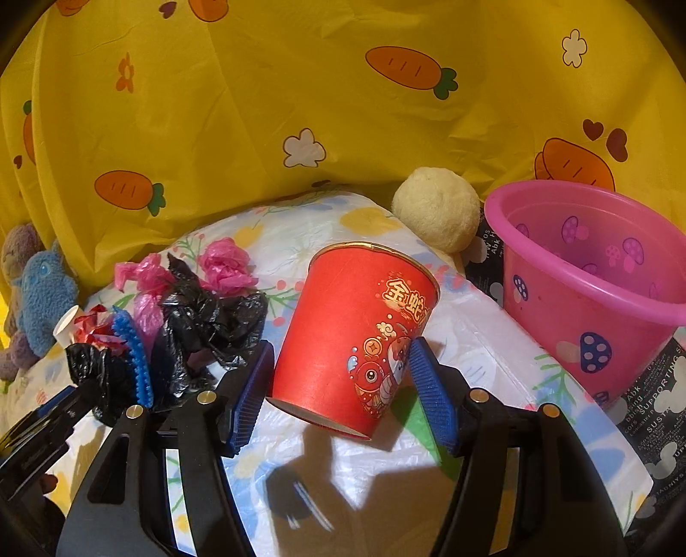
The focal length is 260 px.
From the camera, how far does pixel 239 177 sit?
0.366 meters

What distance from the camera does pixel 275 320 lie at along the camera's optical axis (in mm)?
238

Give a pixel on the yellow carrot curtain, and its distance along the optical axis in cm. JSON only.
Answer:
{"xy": [299, 86], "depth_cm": 30.6}

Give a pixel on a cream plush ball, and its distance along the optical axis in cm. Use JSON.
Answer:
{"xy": [437, 205], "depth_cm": 34.1}

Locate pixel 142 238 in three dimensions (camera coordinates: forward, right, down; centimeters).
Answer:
(41.0, -38.9, -8.2)

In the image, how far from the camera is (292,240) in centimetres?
32.8

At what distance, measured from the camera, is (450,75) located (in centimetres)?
34.3

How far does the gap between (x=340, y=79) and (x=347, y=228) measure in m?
0.267

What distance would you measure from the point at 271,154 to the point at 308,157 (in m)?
0.053

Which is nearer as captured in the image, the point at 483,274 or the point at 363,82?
the point at 363,82

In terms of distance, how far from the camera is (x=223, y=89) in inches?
9.95

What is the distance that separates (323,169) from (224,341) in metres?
0.290

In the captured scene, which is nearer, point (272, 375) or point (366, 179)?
point (272, 375)

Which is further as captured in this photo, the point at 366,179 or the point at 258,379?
the point at 366,179

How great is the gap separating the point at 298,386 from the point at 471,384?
0.116 meters

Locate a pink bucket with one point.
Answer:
[600, 274]

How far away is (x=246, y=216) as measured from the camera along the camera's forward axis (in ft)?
1.356

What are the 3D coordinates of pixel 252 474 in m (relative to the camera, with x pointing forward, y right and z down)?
(0.125, -0.055, 0.120)

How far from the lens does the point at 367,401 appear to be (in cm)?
9.5

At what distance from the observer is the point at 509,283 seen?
18.4 cm

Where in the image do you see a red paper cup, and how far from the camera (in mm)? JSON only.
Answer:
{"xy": [352, 325], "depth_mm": 108}
